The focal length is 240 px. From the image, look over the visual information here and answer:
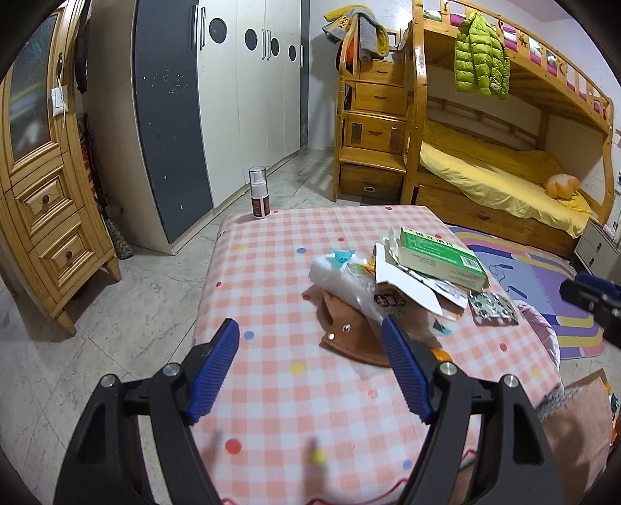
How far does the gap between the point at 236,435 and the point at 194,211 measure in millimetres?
1162

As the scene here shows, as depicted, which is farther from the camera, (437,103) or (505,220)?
(437,103)

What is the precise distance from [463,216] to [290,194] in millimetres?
1141

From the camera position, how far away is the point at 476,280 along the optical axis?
27.3 cm

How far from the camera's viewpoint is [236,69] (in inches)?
40.69

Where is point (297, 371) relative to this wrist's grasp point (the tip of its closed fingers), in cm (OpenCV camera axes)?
(-1.2, 7.0, 8.4)

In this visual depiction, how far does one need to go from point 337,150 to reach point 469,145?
151.6 cm

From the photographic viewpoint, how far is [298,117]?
211.1 centimetres

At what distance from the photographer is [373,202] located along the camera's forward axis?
58.13 inches

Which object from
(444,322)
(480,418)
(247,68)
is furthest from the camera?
(247,68)

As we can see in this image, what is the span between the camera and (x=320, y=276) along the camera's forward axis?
0.883ft

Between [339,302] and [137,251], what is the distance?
127.8 cm

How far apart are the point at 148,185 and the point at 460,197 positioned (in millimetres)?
1617

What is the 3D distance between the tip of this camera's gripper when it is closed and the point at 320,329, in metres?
0.129

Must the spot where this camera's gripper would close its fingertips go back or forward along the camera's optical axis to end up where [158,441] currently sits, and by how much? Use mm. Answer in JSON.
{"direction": "back", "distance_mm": 91}

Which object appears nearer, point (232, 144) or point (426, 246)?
point (426, 246)

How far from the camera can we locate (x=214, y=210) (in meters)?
1.280

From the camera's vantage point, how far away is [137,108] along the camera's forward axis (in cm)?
58.5

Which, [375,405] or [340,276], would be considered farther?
[340,276]

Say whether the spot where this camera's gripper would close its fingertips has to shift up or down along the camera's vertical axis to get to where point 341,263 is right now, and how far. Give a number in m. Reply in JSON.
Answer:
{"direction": "up", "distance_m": 0.033}

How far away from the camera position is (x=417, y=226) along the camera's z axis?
0.432 metres

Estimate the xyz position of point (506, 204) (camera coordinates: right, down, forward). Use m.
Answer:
(1.193, -0.356, 1.056)

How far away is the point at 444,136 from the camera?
176.2 cm

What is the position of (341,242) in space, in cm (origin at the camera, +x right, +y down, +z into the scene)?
(5.1, -3.2, 38.2)

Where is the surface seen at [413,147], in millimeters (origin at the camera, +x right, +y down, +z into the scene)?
(570, -637, 1122)

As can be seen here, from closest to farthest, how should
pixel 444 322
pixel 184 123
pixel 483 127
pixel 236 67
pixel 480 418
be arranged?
pixel 480 418, pixel 444 322, pixel 184 123, pixel 236 67, pixel 483 127

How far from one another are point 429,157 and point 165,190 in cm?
135.6
